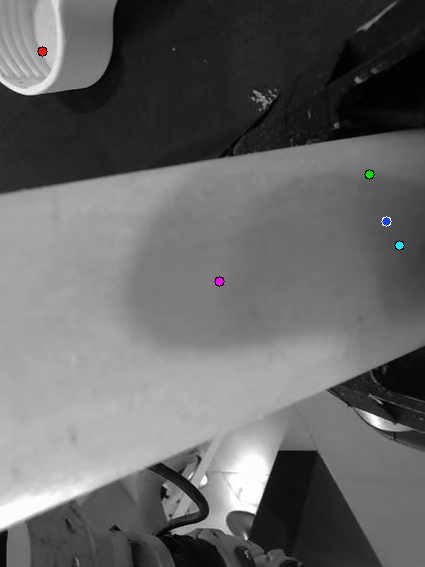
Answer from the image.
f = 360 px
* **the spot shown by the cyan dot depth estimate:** 57 mm
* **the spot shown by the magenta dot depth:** 53 mm
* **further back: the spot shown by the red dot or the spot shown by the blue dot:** the spot shown by the red dot
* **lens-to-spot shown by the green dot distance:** 57 mm
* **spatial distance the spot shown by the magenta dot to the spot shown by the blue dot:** 29 mm
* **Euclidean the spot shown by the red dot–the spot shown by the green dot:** 283 mm
